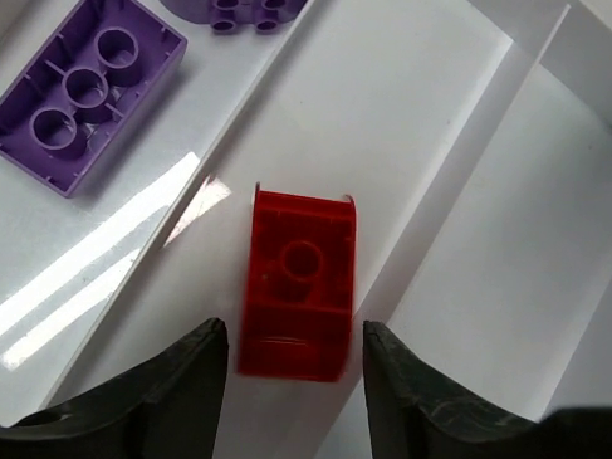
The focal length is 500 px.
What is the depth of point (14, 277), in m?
0.17
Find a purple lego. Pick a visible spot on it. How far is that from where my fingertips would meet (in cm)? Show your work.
Where the fingertips would meet: at (293, 332), depth ≈ 14.9 cm
Purple lego: at (103, 67), depth ≈ 15.3 cm
Ahead = object depth - fingertip depth = 15.3 - 14.9 = 0.4 cm
Right of the fingertips ≈ -5.9 cm
Down from the fingertips ≈ -8.2 cm
Distance = √(ahead² + right² + down²) = √(0.4² + (-5.9)² + (-8.2)²) = 10.1 cm
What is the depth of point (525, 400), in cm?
22.1
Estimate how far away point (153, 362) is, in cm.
10.5
